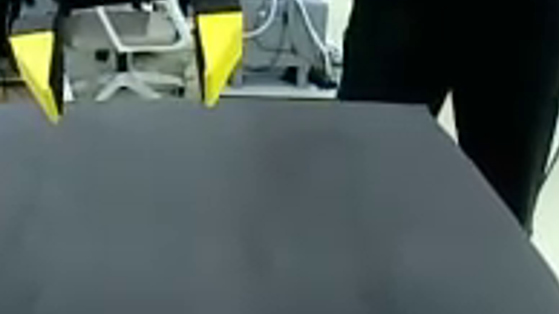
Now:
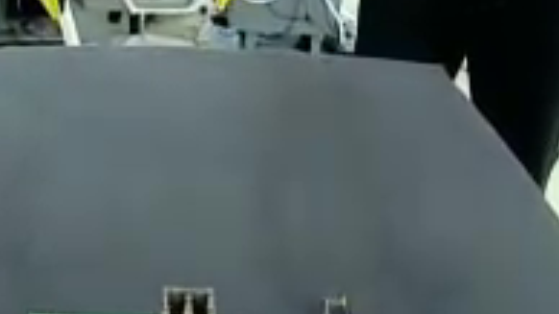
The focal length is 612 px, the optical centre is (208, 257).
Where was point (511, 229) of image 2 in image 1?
[496, 268]
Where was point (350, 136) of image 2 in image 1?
[336, 186]
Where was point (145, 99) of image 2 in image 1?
[135, 155]
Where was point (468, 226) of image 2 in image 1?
[453, 272]
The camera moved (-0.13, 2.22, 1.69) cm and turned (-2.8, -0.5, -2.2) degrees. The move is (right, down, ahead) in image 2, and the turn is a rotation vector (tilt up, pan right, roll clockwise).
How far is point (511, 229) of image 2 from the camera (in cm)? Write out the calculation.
Match in image 1: (496, 268)
Lens distortion: too large to triangulate
Depth ≈ 45.6 cm
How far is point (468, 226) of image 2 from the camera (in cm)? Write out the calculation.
Match in image 1: (453, 272)
Lens distortion: too large to triangulate
Depth ≈ 45.8 cm
